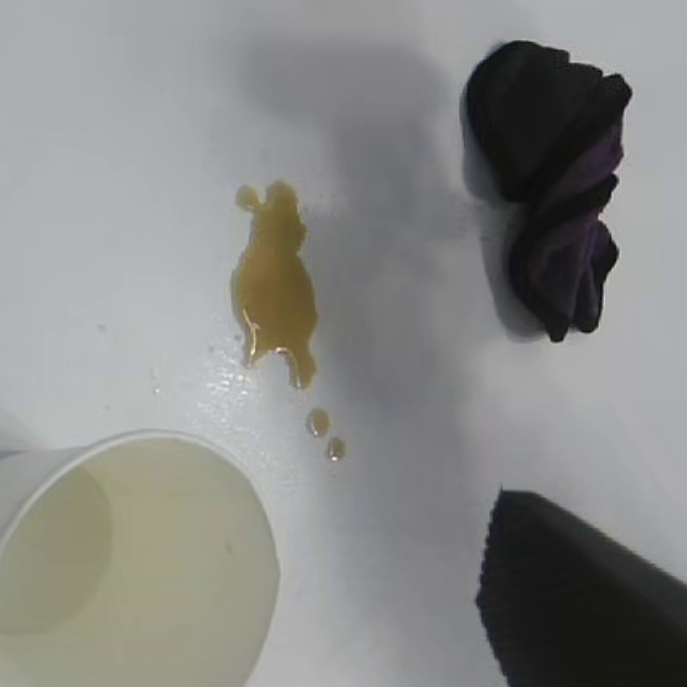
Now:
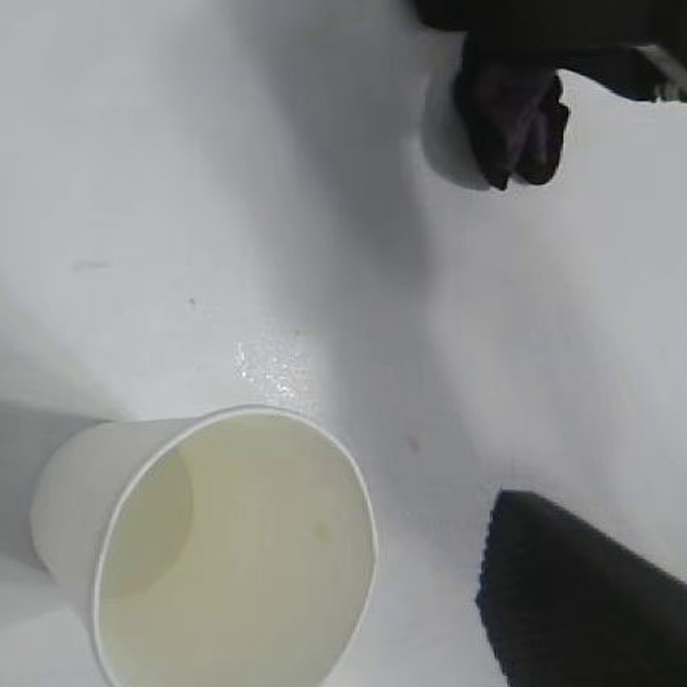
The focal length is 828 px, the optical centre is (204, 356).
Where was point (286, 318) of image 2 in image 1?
[200, 339]
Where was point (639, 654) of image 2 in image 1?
on the gripper
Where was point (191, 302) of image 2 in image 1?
[101, 328]
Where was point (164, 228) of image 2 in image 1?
[68, 256]
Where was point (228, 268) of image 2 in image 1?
[137, 292]
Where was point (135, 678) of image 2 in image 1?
out of view
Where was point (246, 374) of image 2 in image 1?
[162, 397]
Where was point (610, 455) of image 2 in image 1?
[539, 454]
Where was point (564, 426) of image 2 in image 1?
[490, 428]
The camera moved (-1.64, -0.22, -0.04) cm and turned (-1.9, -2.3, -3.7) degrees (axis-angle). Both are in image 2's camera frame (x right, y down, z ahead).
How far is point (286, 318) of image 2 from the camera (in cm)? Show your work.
Same point in image 1: (200, 339)
Lens distortion: small
With the camera's turn undone = (200, 339) rotated by (1.9, 2.3, 3.7) degrees = (235, 312)
Parallax in x = 235 - 286 = -51 px
Pixels from centre = 235 - 204 = 31 px
Depth = (focal length · move right - pixels from centre · move ahead) / parallax = (828 · (-1.64) - 31 · (-0.04)) / (-51) = (-1357.92 - (-1.24)) / (-51) = -1356.68 / (-51) = 26.6 cm
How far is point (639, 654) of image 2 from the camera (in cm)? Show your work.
Same point in image 1: it moves with the camera, so can't triangulate
Depth by eye ≈ 8.7 cm
